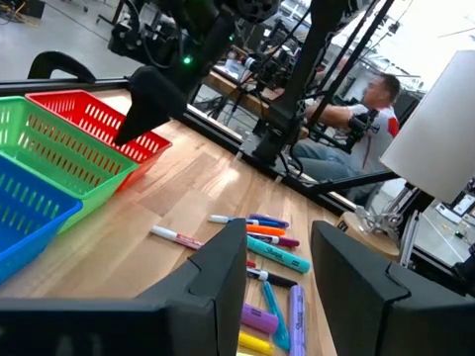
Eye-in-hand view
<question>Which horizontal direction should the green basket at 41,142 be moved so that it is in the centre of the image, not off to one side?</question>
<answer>Right.</answer>
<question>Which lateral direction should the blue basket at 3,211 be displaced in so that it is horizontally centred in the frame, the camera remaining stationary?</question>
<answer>Right.</answer>
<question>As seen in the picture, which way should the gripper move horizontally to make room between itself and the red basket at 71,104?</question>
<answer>Right.</answer>
